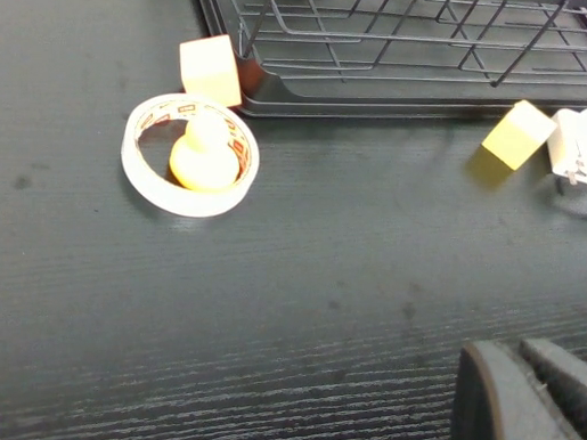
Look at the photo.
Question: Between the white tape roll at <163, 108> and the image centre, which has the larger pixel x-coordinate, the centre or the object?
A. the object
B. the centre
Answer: B. the centre

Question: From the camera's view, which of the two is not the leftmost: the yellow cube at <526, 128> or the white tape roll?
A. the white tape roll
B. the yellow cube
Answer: B. the yellow cube

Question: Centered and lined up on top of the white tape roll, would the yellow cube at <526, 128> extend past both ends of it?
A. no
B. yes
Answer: A. no

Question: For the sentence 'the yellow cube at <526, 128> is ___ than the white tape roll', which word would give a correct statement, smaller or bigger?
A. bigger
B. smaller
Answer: B. smaller

